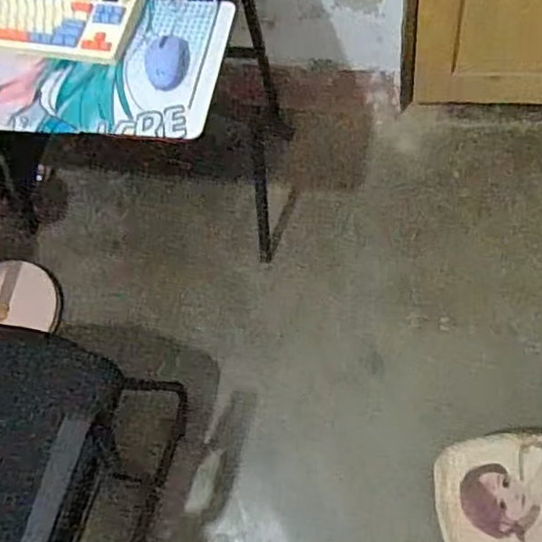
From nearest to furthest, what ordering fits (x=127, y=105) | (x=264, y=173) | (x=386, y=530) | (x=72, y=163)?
(x=127, y=105)
(x=386, y=530)
(x=264, y=173)
(x=72, y=163)

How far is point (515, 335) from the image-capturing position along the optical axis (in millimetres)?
1548

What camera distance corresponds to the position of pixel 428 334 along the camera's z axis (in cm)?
159.2

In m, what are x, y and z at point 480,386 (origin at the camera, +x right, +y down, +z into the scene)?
(0.540, 0.297, 1.539)

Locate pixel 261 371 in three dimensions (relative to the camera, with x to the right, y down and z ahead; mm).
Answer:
(-20, 261, 1610)

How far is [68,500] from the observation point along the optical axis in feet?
3.456

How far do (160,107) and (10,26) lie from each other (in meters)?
0.324

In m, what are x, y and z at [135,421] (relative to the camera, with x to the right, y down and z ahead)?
(-0.325, 0.366, 1.524)

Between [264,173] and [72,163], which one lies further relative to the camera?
[72,163]

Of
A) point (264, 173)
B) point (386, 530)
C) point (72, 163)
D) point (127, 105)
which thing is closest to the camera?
point (127, 105)

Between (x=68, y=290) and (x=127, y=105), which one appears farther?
(x=68, y=290)

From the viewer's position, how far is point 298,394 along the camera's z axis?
1583 mm

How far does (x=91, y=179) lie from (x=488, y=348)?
1.242 meters

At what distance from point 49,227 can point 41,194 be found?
0.101 m

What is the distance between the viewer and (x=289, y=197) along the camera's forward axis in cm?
168.3

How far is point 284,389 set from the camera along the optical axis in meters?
1.591

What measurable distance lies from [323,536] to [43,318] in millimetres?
919

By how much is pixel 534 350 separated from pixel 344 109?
82.2 centimetres

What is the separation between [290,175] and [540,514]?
1.020 m

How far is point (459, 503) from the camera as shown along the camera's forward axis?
1.196m

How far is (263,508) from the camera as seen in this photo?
149.1 cm

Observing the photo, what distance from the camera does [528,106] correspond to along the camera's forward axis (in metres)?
1.685

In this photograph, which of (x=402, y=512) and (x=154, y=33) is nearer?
(x=154, y=33)
